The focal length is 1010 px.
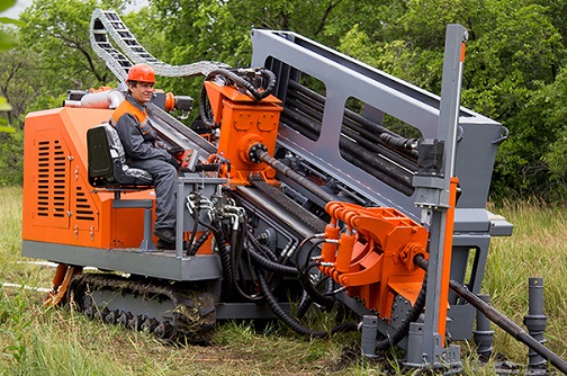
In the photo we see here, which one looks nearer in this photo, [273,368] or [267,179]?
[273,368]

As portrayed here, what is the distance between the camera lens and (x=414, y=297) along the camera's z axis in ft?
20.4

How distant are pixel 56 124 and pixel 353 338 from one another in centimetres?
320

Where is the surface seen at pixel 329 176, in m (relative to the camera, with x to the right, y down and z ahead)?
(0.34, -0.09, 7.60)

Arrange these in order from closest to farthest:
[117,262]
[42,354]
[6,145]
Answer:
1. [42,354]
2. [117,262]
3. [6,145]

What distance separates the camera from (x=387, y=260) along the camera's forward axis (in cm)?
631

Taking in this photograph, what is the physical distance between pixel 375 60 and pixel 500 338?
1425 cm

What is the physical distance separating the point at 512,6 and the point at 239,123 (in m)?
14.3

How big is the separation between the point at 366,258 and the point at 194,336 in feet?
4.88

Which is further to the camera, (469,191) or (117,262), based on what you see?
(117,262)

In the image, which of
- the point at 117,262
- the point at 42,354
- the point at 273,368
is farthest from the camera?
the point at 117,262

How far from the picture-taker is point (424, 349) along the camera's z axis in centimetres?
590

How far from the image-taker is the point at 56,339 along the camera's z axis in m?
5.62

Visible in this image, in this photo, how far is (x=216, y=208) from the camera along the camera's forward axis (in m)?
7.14

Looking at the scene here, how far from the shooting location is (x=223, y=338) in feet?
24.2

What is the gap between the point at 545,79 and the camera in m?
20.9

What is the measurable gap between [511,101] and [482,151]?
13.9 metres

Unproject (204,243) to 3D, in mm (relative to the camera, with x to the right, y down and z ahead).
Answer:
(-573, 403, 7304)

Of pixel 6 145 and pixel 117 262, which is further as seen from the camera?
pixel 6 145

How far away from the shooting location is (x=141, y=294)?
7.62 metres

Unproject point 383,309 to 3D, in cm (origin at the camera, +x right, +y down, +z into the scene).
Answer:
(64, 78, 646)

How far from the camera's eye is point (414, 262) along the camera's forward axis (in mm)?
6333

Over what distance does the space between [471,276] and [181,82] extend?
61.4ft
